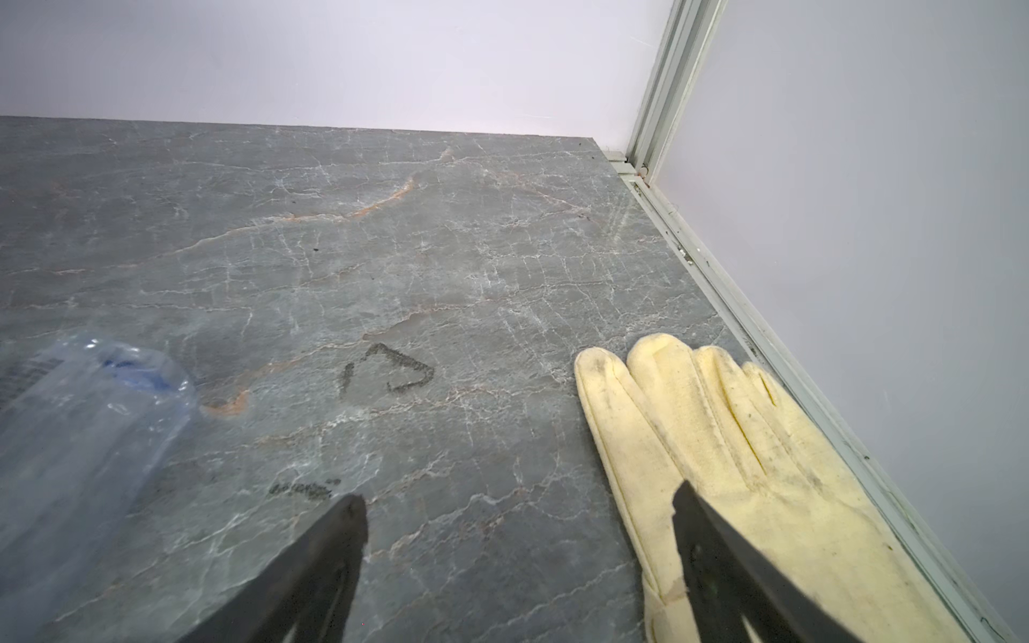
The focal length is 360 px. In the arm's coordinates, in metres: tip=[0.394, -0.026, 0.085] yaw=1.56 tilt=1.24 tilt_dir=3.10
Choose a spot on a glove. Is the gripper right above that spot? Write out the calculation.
Glove: pixel (752, 445)
Where the gripper would land: (499, 578)
Gap right in the picture: about 0.129 m
Gap up in the picture: about 0.052 m
Picture right, in the arm's axes = (cos(yaw), sin(yaw)) = (cos(1.56), sin(1.56)) = (0.011, 1.000)
Picture up, in the arm's axes = (-sin(yaw), cos(yaw)) = (-1.000, 0.011)
Move = gap right * picture right + gap up * picture up = 0.129 * (0.011, 1.000) + 0.052 * (-1.000, 0.011) = (-0.051, 0.130) m
Goal = tip + move = (0.394, -0.026) + (-0.051, 0.130) = (0.343, 0.104) m
Length of the move = sqrt((-0.051)^2 + 0.130^2) = 0.140 m
Lined up (within 0.02 m)? 0.140 >= 0.02, so no
